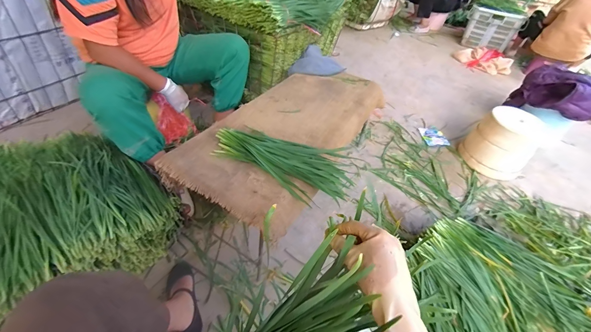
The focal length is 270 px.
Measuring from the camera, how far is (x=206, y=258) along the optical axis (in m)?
0.925

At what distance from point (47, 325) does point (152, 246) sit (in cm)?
46.9

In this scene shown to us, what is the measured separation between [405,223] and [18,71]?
5.787 ft

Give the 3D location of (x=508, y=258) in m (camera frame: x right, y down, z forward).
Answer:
(0.734, 0.320, 0.939)

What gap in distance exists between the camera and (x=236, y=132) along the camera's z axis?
811mm

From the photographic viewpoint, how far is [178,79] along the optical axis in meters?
1.166

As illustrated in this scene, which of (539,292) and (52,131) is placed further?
(52,131)

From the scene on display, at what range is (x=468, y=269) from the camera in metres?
0.855

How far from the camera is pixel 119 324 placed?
45.4 cm

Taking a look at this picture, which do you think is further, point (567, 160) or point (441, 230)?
point (567, 160)

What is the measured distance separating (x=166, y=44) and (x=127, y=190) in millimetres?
600

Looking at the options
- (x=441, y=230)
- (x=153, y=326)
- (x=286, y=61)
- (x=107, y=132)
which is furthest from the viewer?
(x=286, y=61)

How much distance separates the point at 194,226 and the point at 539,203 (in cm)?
147.7

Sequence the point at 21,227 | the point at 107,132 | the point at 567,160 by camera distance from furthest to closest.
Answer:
the point at 567,160 > the point at 107,132 > the point at 21,227

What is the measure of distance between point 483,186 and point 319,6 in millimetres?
1118

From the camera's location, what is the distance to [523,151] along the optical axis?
4.100 feet

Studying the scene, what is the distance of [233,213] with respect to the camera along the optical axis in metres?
0.658

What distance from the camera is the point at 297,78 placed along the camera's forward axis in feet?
3.806

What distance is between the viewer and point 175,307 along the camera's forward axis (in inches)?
27.12

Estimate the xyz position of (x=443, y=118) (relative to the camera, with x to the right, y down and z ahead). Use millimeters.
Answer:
(917, -295, 1685)

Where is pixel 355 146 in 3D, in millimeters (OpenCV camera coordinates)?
(308, -98, 1402)

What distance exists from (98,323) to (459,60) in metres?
2.822

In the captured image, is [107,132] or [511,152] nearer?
[107,132]
